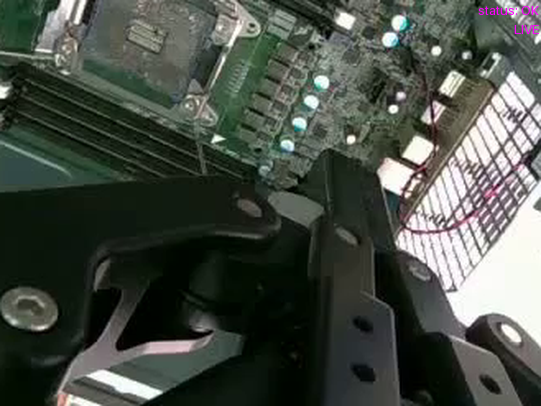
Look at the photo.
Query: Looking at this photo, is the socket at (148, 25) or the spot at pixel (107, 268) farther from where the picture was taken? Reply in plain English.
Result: Between the socket at (148, 25) and the spot at pixel (107, 268), the object deeper in the scene is the socket at (148, 25).
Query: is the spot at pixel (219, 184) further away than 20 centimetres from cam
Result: no
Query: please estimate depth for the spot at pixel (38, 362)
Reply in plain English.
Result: The picture puts the spot at pixel (38, 362) at a depth of 7.1 centimetres.
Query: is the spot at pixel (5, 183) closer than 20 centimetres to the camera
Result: no
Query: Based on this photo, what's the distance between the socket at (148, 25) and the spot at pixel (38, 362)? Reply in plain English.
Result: The 3D distance between the socket at (148, 25) and the spot at pixel (38, 362) comes to 29.4 centimetres.
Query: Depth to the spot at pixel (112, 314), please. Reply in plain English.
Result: The spot at pixel (112, 314) is at a depth of 9.9 centimetres.
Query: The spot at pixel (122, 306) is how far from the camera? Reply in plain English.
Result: The spot at pixel (122, 306) sits 10.1 centimetres from the camera.
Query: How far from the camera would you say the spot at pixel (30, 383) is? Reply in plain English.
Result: The z-distance from the camera to the spot at pixel (30, 383) is 7.2 centimetres.
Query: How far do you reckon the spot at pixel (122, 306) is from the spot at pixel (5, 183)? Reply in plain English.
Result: Between the spot at pixel (122, 306) and the spot at pixel (5, 183), the distance is 27.5 centimetres.
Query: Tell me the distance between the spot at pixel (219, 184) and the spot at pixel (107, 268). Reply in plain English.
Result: The vector from the spot at pixel (219, 184) to the spot at pixel (107, 268) has a length of 3.4 centimetres.
